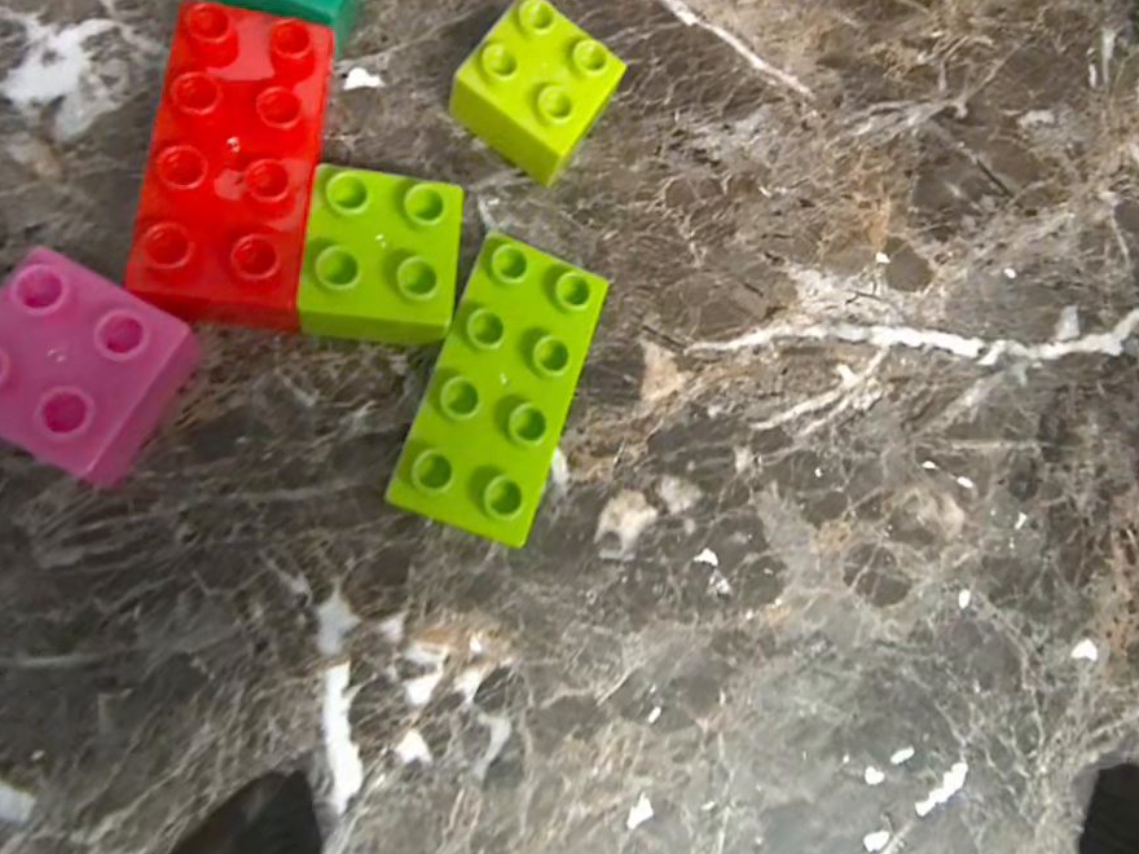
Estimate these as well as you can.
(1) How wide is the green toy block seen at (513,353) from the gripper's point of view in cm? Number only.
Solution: 3.1
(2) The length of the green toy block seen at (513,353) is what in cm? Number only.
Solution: 6.3
